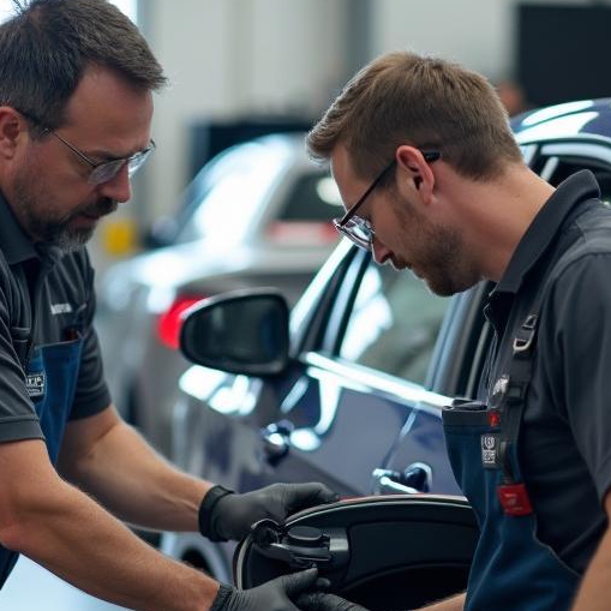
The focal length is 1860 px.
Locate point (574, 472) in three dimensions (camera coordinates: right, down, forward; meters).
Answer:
(0.27, 0.17, 1.88)

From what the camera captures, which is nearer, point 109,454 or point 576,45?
point 109,454

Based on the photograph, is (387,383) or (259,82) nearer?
(387,383)

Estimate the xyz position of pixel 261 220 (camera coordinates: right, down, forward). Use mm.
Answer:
(-193, -368, 8088)

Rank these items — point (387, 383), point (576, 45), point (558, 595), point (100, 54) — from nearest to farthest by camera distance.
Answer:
point (558, 595) → point (100, 54) → point (387, 383) → point (576, 45)

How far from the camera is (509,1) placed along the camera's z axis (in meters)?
14.4

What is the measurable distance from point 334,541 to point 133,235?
12.1 meters

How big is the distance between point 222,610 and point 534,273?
69 centimetres

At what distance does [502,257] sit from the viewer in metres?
2.06

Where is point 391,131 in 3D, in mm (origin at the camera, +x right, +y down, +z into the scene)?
(96, -193, 2090)

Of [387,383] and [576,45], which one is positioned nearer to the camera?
[387,383]

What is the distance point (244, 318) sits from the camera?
3.49 m

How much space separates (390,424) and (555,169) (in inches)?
18.1

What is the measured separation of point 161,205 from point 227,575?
451 inches

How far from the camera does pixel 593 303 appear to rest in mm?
1794

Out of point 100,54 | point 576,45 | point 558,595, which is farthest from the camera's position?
point 576,45

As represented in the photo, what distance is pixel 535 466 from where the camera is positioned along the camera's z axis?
191 centimetres

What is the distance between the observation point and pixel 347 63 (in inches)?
573

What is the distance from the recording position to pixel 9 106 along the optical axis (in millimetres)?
2537

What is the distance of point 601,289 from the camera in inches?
70.7

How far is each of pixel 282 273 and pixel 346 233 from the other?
17.5 ft

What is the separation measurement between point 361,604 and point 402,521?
157mm

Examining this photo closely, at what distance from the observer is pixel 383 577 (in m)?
2.53
